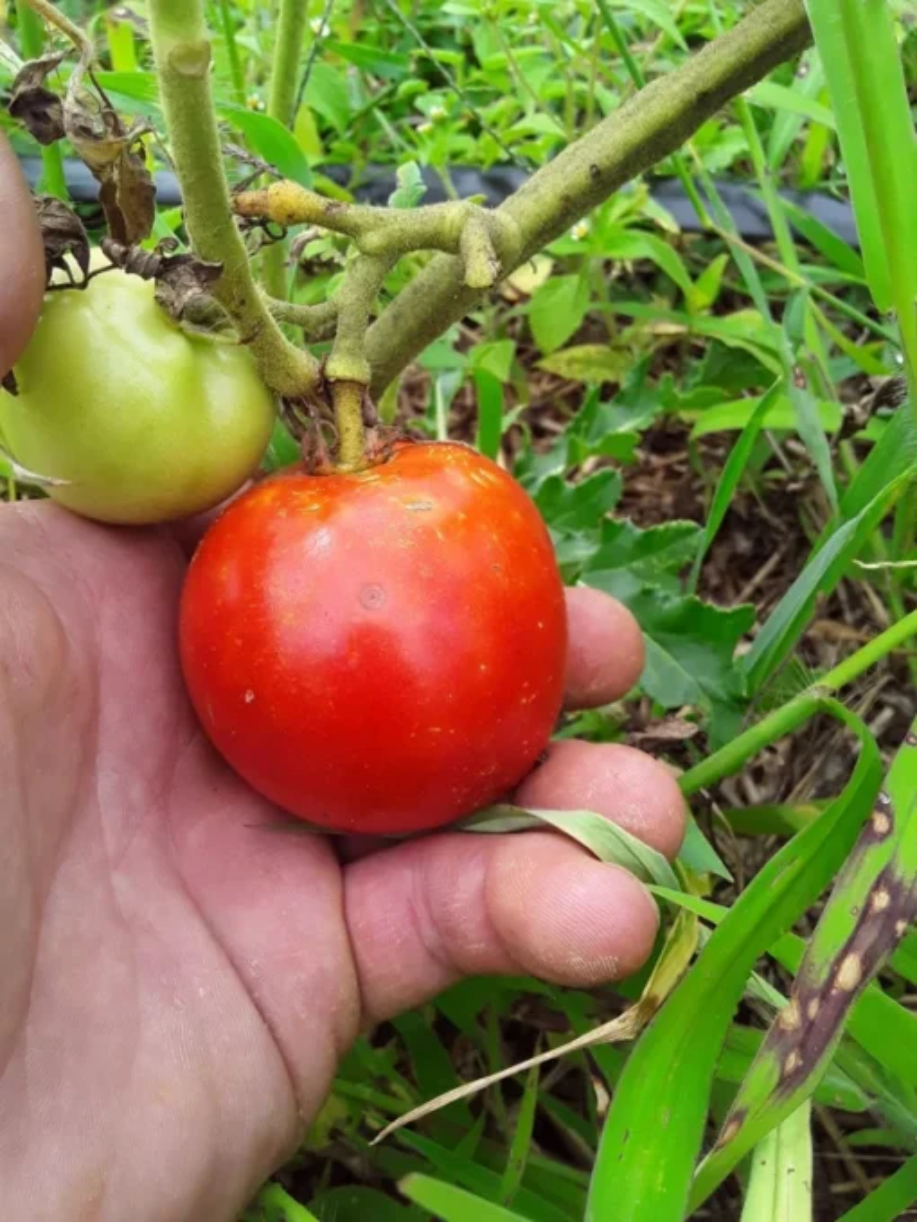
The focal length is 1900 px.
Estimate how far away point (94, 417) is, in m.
0.331
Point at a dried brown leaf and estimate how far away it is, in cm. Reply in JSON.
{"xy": [38, 99], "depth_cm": 30.6}
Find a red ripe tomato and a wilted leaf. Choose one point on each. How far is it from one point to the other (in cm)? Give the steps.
Red ripe tomato: at (378, 640), depth: about 32.9 cm
Wilted leaf: at (114, 166), depth: about 31.9 cm
Difference across the image: about 9.1 cm
Depth difference = 32.9 - 31.9 = 1.0 cm
Total distance = sqrt(difference across the image^2 + depth difference^2) = sqrt(9.1^2 + 1.0^2) = 9.2 cm
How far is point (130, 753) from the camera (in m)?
0.371
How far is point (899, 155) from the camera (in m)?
0.319
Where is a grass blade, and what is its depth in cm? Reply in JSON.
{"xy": [709, 1016], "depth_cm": 30.8}
